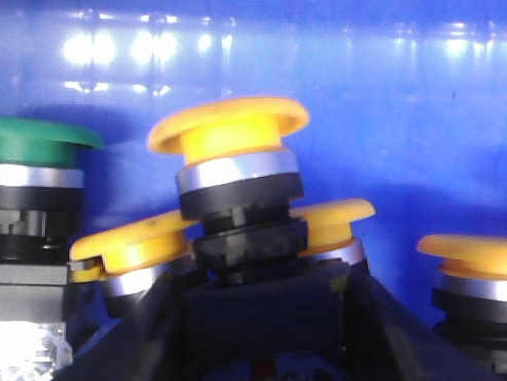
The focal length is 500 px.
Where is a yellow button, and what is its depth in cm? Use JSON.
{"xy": [248, 125], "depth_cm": 11.3}
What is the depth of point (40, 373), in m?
0.133
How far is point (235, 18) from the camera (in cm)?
17.2
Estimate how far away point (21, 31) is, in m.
0.168
